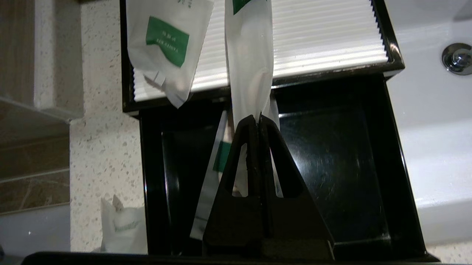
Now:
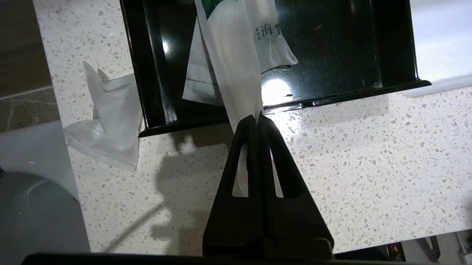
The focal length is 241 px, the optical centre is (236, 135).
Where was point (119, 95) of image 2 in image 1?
[129, 235]
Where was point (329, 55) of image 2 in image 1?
[335, 202]
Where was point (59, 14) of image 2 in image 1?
[89, 142]
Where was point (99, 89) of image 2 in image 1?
[111, 228]
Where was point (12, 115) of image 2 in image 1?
[28, 193]
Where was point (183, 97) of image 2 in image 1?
[190, 235]
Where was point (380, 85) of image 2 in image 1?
[388, 237]
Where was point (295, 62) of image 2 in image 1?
hidden
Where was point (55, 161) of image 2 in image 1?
[58, 247]
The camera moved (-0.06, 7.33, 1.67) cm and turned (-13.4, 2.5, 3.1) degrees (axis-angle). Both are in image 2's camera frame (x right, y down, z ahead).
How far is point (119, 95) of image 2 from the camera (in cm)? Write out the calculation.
Match in image 1: (129, 235)
Lens distortion: small
Without the rotation = (129, 235) rotated by (13.4, -2.5, -3.1) degrees = (128, 181)
Shift in y = 181 − 95 = 86 px
Pixels from centre = 181 − 135 = 46 px
Depth = (focal length × move down − pixels from centre × move ahead) ÷ shift = (241 × 7.33 − 46 × 1.67) ÷ 86 = (1766.53 − 76.82) ÷ 86 = 1689.71 ÷ 86 = 19.6 cm
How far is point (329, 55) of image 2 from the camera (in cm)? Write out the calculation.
Match in image 1: (335, 202)
Lens distortion: small
Without the rotation = (335, 202) rotated by (13.4, -2.5, -3.1) degrees = (322, 139)
Shift in y = 139 − 55 = 84 px
Pixels from centre = 139 − 135 = 4 px
Depth = (focal length × move down − pixels from centre × move ahead) ÷ shift = (241 × 7.33 − 4 × 1.67) ÷ 84 = (1766.53 − 6.68) ÷ 84 = 1759.85 ÷ 84 = 21.0 cm
